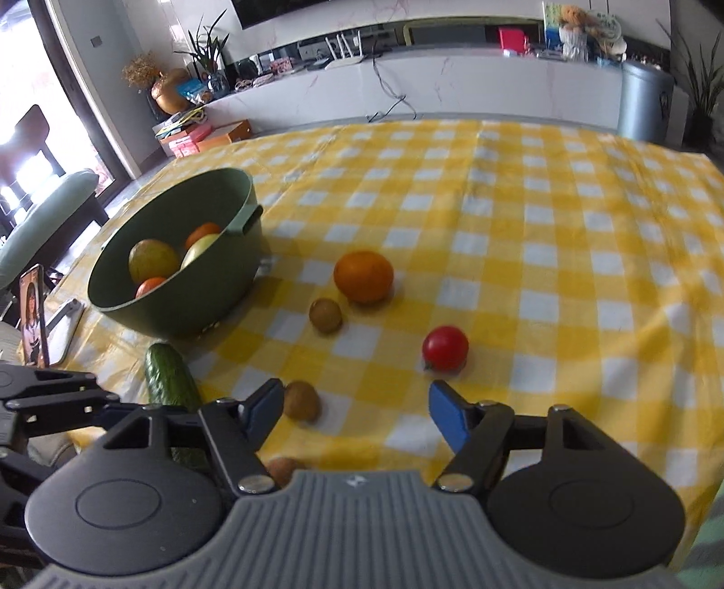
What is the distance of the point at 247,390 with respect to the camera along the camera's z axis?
9.31 inches

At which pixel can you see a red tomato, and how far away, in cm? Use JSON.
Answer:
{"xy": [445, 348], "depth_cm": 19.9}

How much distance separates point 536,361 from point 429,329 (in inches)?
3.10

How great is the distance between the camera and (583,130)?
0.37 meters

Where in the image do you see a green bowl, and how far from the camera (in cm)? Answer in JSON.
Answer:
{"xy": [217, 290], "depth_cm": 25.1}

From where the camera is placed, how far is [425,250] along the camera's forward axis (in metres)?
0.28

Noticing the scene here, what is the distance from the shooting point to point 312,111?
1.63 meters

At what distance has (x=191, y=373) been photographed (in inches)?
10.18

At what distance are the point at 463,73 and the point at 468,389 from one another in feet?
5.14

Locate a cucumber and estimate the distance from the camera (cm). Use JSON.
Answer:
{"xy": [171, 380], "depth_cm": 21.9}

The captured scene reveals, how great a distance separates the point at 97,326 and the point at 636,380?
53.9 centimetres

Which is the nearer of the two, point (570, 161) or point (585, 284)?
point (585, 284)

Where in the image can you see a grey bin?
(645, 102)

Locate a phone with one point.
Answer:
[34,317]

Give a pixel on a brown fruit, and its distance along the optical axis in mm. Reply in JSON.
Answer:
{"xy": [302, 400], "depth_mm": 200}

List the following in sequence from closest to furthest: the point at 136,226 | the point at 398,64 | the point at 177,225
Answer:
the point at 136,226 → the point at 177,225 → the point at 398,64

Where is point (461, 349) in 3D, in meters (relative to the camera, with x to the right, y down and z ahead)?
(0.063, 0.027, 0.198)

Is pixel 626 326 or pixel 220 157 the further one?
pixel 220 157

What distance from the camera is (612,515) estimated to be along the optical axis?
37 millimetres

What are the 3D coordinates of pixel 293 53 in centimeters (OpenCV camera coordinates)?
(-38.4, -151.1, 160.6)

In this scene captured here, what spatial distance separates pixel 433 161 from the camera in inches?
14.88

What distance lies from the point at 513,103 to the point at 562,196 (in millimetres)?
1359

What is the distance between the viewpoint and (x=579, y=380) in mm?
176
